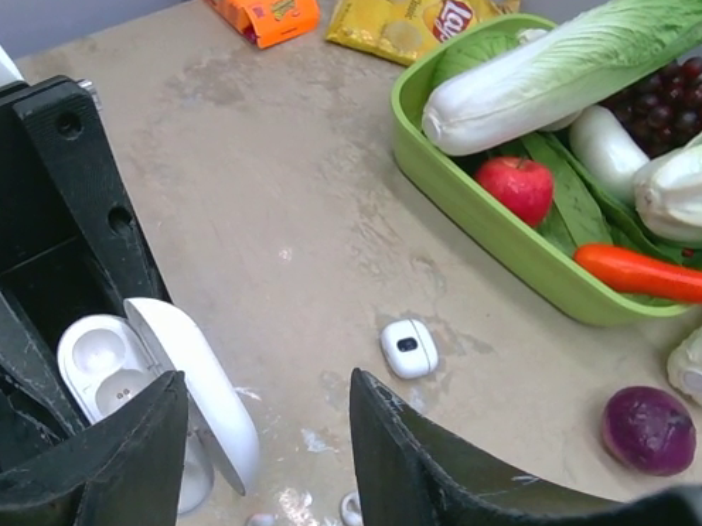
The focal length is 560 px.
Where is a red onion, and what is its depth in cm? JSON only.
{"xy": [648, 426], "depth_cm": 45.3}
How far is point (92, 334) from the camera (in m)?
0.161
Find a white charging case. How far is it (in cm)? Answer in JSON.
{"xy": [111, 355], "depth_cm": 16.2}
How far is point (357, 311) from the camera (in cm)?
53.2
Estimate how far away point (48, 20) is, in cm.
65.7
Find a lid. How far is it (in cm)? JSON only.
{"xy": [173, 338], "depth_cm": 15.3}
